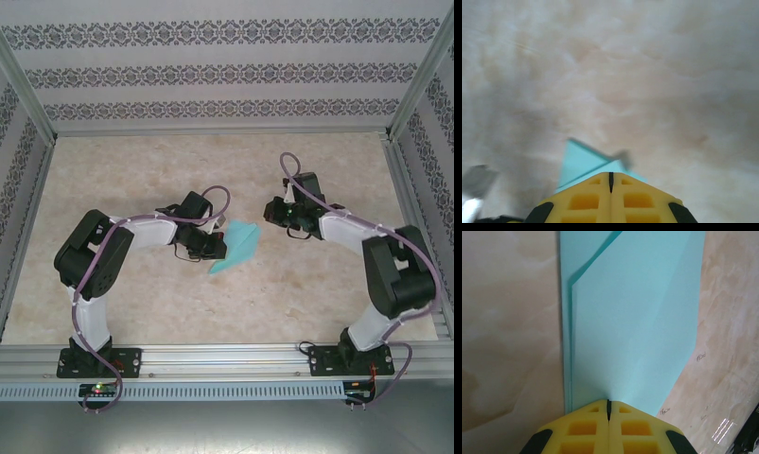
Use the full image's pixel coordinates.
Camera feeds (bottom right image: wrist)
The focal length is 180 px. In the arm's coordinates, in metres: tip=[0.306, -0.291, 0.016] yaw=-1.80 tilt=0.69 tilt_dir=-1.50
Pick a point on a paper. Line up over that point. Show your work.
Paper: pixel (634, 324)
Spot straight below the gripper: (606, 408)
Gap right in the image: about 0.016 m
Gap up in the image: about 0.043 m
Image right, in the arm's axes = (cos(yaw), sin(yaw)) = (cos(-1.80), sin(-1.80)) = (-0.227, -0.974)
Image up, in the arm's axes = (-sin(yaw), cos(yaw)) = (0.974, -0.227)
Move = gap right * image right + gap up * image up = 0.016 * (-0.227, -0.974) + 0.043 * (0.974, -0.227) = (0.038, -0.025) m
Goal = tip + move = (0.306, -0.291) + (0.038, -0.025) = (0.344, -0.316) m
Distance to move = sqrt(0.038^2 + (-0.025)^2) = 0.045 m
Lined up already (within 0.02 m)? 0.045 >= 0.02, so no
